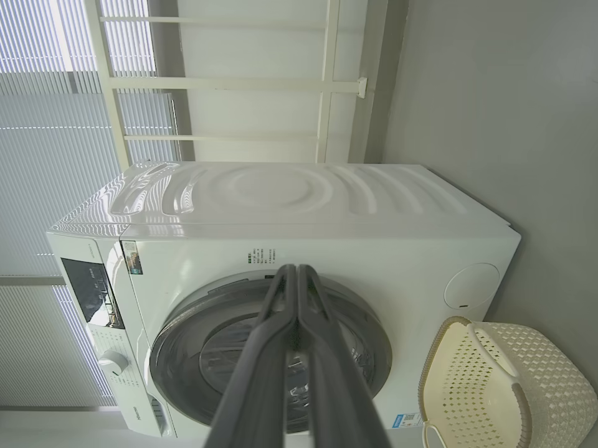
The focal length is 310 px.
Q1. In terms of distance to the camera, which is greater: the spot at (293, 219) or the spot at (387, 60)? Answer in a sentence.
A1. Of the two, the spot at (293, 219) and the spot at (387, 60), the farther is the spot at (387, 60).

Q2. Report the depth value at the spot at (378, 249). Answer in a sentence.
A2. The range from the camera to the spot at (378, 249) is 49.1 cm.

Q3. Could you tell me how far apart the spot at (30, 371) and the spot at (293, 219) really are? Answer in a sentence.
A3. The distance separating the spot at (30, 371) and the spot at (293, 219) is roughly 235.2 cm.

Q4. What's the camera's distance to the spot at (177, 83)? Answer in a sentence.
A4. The camera sees the spot at (177, 83) at a depth of 103.7 cm.

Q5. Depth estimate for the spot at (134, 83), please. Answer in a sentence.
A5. Relative to the camera, the spot at (134, 83) sits at a depth of 103.1 cm.

